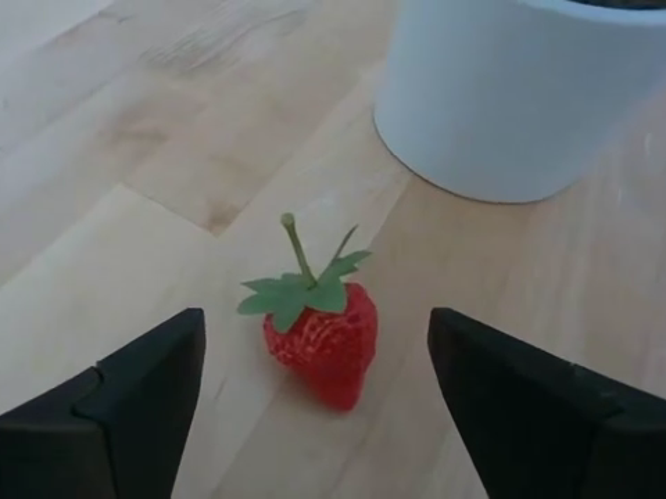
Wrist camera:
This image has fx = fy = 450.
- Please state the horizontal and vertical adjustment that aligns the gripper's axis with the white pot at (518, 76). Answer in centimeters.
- 6.3cm right and 6.0cm up
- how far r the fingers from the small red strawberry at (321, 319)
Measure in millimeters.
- 5mm
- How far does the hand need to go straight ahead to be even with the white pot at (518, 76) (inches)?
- 2.0in
